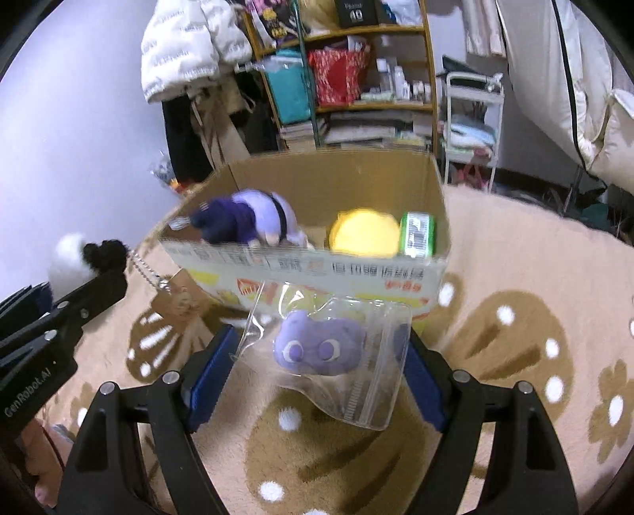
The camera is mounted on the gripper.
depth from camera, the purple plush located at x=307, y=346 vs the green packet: closer
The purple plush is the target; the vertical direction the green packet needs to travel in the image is down.
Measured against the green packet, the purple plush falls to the left in the image.
